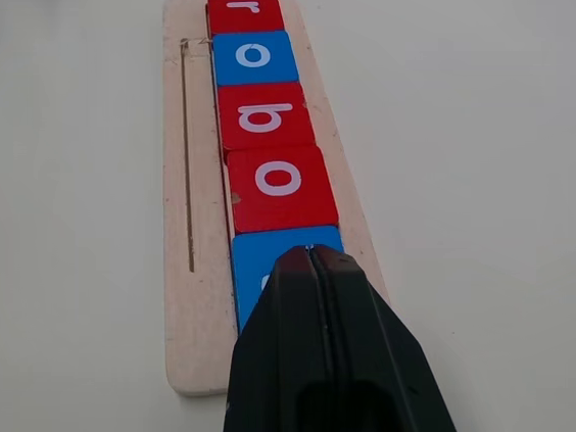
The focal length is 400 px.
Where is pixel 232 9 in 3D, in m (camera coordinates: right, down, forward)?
(-0.023, -0.085, 0.165)

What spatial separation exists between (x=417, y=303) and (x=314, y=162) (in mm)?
53

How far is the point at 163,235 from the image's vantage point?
12.8 centimetres

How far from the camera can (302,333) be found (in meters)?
0.06

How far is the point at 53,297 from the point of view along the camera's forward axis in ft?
0.37

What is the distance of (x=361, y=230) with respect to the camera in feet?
0.41

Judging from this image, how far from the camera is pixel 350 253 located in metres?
0.12

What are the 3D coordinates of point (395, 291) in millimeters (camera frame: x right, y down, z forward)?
(32, 23, 122)

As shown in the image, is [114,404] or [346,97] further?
[346,97]

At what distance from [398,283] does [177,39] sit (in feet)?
0.42

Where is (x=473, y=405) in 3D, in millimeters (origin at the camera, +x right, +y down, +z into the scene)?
(48, 49, 106)

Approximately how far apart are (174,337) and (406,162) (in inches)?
3.94

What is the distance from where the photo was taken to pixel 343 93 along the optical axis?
167 mm

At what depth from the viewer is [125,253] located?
123mm

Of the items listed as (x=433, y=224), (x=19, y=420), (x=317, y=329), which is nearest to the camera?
(x=317, y=329)

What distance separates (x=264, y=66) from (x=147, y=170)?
0.187 feet

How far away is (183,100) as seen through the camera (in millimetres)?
147

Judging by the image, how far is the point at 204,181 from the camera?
0.422ft

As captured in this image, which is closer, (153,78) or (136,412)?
(136,412)

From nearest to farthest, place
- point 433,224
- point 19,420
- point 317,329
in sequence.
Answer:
1. point 317,329
2. point 19,420
3. point 433,224

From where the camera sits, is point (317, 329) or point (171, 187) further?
point (171, 187)

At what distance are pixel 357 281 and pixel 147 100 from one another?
12.6 cm

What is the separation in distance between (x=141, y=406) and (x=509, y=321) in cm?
10.4
